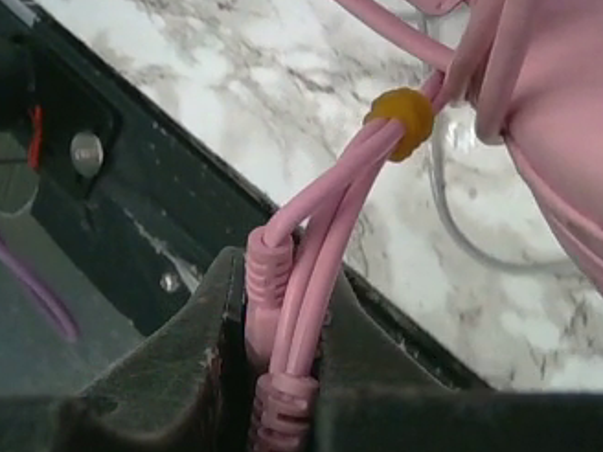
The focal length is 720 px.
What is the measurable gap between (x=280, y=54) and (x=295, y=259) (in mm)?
294

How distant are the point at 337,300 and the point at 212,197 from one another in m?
0.313

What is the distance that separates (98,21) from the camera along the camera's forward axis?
452mm

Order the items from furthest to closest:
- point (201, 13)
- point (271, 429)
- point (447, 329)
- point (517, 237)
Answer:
point (201, 13), point (447, 329), point (517, 237), point (271, 429)

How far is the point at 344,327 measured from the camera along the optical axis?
9.9 centimetres

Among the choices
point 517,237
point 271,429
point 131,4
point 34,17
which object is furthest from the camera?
point 34,17

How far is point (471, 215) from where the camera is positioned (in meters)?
0.328

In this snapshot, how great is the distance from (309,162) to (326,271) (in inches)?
11.16

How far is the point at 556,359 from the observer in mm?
316

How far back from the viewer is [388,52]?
1.112ft

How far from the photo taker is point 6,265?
1.777 feet

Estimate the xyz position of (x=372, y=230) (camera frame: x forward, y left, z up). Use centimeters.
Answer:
(36.0, -3.5, -0.2)

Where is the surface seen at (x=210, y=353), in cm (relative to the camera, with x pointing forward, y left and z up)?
(9.1, 1.1, -1.6)

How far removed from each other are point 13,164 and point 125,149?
0.120 metres

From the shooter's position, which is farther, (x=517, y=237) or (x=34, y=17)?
(x=34, y=17)

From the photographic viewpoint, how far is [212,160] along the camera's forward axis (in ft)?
1.363

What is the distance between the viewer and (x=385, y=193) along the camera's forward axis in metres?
0.352

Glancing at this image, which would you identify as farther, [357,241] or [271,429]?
[357,241]

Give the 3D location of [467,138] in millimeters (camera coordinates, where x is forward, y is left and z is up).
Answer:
(323, -75, 40)

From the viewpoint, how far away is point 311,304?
0.306 ft

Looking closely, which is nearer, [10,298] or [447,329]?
[447,329]

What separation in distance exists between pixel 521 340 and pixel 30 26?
376 mm

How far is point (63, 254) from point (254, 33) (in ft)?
0.722
